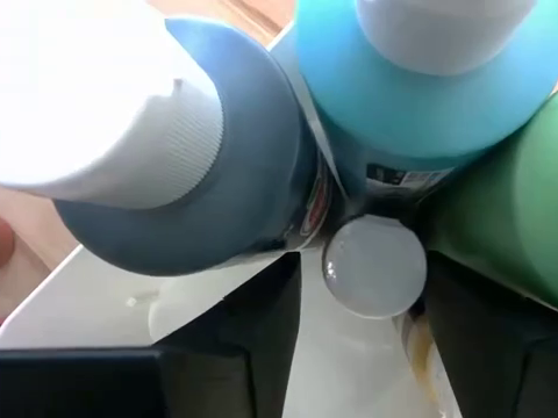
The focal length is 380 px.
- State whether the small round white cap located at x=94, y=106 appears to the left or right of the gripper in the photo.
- left
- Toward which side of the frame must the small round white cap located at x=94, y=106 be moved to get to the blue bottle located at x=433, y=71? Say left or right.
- right
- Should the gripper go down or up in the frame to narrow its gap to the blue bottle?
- up
